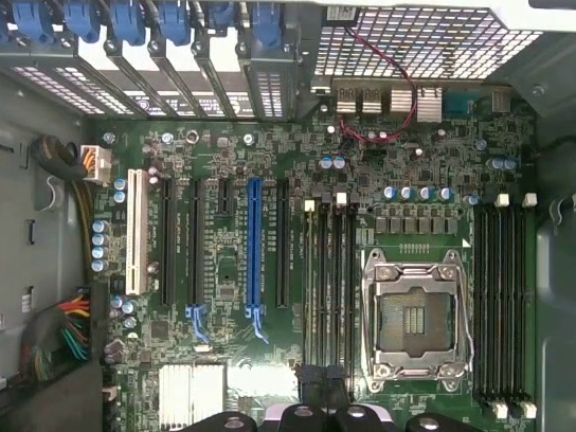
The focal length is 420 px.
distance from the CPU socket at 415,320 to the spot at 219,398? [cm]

Best guess: 14.9 cm.

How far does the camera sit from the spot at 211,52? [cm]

It's roughly 20.0 cm from the lens.

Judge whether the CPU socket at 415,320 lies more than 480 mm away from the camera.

no

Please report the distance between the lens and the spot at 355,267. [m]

Close to 0.299 m.

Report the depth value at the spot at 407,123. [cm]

29.8 cm, roughly.

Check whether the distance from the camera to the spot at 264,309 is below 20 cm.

no

